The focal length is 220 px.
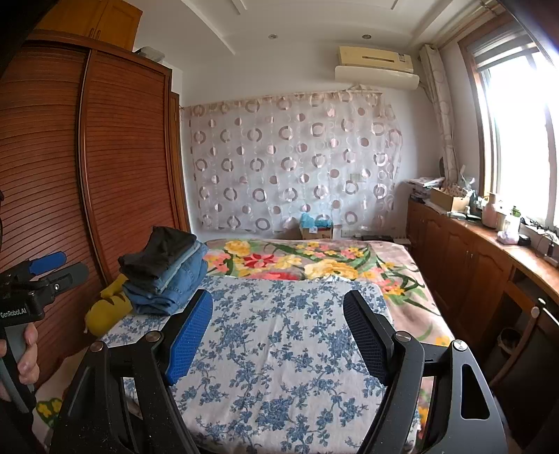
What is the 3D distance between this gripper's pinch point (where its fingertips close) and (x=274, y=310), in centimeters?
36.4

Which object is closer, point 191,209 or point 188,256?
point 188,256

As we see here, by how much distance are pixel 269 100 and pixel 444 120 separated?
1.652 meters

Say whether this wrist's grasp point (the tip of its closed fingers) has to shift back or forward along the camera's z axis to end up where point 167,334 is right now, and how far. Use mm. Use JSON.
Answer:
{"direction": "back", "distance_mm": 50}

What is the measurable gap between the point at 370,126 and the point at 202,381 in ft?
7.044

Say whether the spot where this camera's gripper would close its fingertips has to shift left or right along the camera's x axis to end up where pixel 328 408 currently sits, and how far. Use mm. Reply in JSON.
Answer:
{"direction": "right", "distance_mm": 71}

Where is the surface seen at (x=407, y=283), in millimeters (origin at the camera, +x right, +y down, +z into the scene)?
(622, 203, 901)

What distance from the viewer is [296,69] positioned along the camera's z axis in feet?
5.405

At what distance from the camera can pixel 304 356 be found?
1.123 ft

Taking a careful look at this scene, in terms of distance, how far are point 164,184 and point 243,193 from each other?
3.236 feet

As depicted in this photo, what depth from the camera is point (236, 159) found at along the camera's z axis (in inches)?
80.01

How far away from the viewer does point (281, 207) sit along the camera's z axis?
211.5cm

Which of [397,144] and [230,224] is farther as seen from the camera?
[230,224]

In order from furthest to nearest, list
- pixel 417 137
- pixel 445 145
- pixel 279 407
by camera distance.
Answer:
1. pixel 417 137
2. pixel 445 145
3. pixel 279 407

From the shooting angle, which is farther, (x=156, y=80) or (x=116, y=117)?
(x=156, y=80)

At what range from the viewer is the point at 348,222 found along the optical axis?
6.615 ft

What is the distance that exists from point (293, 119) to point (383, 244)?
53.92 inches

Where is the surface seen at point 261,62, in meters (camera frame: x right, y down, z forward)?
(-0.165, -1.842, 1.680)

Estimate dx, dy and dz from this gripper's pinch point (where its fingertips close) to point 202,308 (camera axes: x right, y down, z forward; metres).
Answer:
(-0.041, 0.000, -0.021)

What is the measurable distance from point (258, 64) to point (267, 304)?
2.312 meters

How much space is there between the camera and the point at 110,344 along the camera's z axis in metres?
0.333

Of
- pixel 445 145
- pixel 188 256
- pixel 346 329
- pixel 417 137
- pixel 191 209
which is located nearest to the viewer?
pixel 346 329

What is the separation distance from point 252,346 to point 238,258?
0.943m

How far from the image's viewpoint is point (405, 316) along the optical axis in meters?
0.700

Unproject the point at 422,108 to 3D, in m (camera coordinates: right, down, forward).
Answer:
(1.433, -1.311, 1.500)

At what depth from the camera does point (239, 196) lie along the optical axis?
215.8 centimetres

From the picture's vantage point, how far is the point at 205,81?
1.835m
